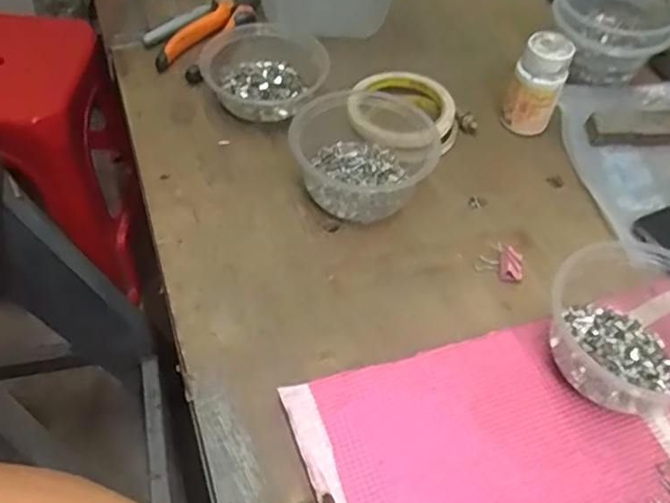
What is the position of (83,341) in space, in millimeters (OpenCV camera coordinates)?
(-372, 133, 956)

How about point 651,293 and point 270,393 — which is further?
point 651,293

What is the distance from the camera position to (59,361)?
3.425 feet

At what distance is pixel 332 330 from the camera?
47.3cm

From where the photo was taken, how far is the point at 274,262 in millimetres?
507

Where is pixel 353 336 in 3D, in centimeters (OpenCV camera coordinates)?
(1.3, 6.1, 46.9)

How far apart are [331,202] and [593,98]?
301 millimetres

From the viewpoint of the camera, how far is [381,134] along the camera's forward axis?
0.59 metres

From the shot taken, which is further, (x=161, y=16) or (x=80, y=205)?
(x=80, y=205)

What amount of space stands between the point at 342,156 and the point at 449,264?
130 millimetres

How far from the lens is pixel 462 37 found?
0.71m

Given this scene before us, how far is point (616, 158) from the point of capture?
60.4 cm

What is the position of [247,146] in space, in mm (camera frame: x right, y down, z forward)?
(-79, -94, 588)

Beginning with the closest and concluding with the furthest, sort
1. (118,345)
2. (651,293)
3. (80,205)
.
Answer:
(651,293), (118,345), (80,205)

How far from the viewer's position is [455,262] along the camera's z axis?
51.8 centimetres

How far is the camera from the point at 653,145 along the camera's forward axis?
24.13 inches

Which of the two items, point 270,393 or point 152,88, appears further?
point 152,88

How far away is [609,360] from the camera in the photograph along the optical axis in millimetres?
447

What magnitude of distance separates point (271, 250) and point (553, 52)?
11.50 inches

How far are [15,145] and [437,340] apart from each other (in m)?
0.82

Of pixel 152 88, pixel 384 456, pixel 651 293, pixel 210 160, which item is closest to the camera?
pixel 384 456

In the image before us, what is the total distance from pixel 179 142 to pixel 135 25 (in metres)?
0.18

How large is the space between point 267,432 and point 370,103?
12.66 inches
